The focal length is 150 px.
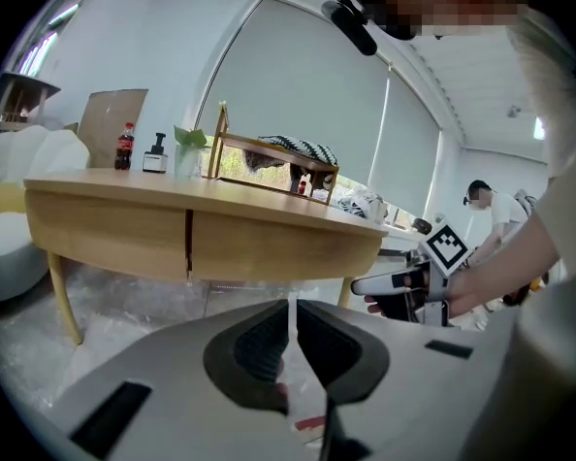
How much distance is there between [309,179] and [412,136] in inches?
71.51

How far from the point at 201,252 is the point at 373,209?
1.488 m

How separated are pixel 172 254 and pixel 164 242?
0.020 meters

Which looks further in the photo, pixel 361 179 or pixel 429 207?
pixel 429 207

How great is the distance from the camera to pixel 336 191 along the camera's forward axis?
4.895 ft

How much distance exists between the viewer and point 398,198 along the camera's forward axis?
1.605m

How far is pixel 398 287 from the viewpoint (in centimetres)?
16.7

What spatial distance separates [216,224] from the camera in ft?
0.579

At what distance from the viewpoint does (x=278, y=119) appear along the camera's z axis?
102.0cm

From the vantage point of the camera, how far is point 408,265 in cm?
17.8

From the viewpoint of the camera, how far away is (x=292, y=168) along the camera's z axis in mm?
973

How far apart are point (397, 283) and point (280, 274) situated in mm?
180

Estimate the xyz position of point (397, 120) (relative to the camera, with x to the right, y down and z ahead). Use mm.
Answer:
(1333, -1372, 1286)

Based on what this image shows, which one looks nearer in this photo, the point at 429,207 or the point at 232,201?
the point at 232,201

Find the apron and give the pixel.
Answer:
(276, 246)

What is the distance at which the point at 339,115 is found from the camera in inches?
44.34

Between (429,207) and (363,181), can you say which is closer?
(363,181)

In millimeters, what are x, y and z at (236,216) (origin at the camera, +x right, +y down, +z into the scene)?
(-66, -17, 181)
